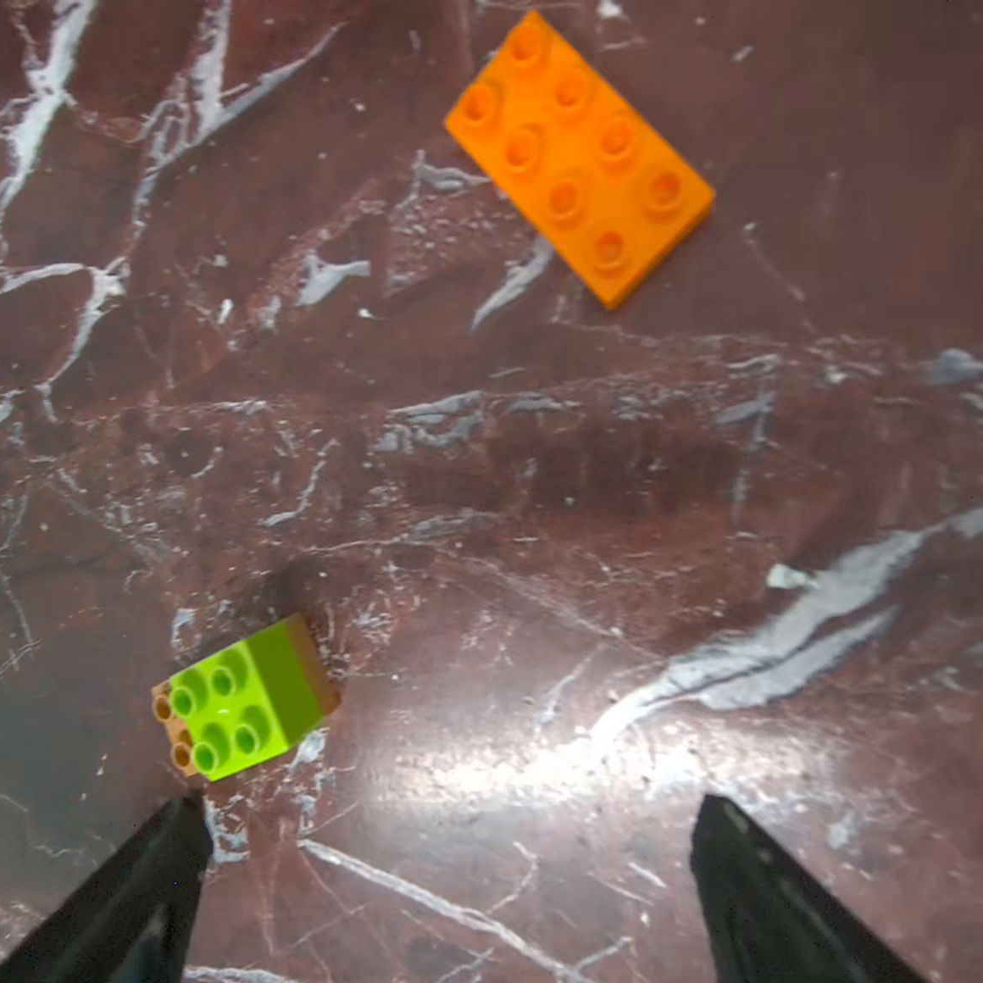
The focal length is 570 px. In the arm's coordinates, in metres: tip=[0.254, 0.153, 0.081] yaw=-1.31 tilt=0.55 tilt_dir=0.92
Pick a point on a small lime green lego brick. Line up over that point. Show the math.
Small lime green lego brick: at (252, 696)
Where the gripper would land: (537, 682)
Gap right in the picture ≈ -0.076 m
Gap up in the picture ≈ -0.005 m
Picture right, in the arm's axes = (cos(yaw), sin(yaw)) = (cos(-1.31), sin(-1.31)) = (0.258, -0.966)
Picture up, in the arm's axes = (-sin(yaw), cos(yaw)) = (0.966, 0.258)
Move = gap right × picture right + gap up × picture up = -0.076 × (0.258, -0.966) + (-0.005) × (0.966, 0.258) = (-0.024, 0.072) m
Target = tip + move = (0.254, 0.153) + (-0.024, 0.072) = (0.230, 0.225) m
Distance to move = √((-0.024)² + 0.072²) = 0.076 m
Lined up to begin with (within 0.02 m)? 0.076 ≥ 0.02, so no
